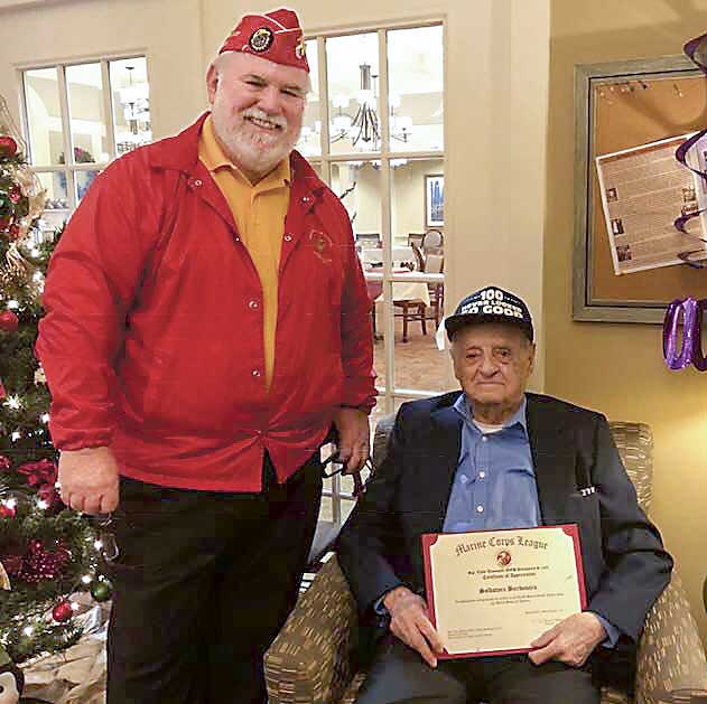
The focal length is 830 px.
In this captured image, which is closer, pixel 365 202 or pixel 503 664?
pixel 503 664

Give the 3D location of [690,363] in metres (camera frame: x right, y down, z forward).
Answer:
(0.73, 0.02, 1.80)

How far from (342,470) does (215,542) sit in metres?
0.39

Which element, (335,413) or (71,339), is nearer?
(71,339)

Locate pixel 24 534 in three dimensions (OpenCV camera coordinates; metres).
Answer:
(-0.79, 0.44, 1.98)

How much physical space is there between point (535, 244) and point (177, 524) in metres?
1.06

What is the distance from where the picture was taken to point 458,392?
5.99ft

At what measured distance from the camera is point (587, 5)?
187cm

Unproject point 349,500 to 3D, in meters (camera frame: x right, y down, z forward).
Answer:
(-0.01, 0.44, 2.43)

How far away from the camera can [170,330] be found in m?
1.46

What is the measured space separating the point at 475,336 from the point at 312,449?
0.40 metres

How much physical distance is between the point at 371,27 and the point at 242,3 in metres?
0.36

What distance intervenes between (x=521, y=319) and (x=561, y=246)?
0.40 metres

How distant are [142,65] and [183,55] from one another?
17cm

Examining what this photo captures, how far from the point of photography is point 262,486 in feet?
5.16

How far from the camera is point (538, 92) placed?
6.32 feet

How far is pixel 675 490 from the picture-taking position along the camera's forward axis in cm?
201

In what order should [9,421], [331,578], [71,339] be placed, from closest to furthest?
[71,339] → [331,578] → [9,421]

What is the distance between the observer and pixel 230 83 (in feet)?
4.83

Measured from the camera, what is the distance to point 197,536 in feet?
5.05

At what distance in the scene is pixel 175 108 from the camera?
2305 millimetres

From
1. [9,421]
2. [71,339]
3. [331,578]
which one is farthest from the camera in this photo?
[9,421]

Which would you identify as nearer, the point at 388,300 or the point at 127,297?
the point at 127,297
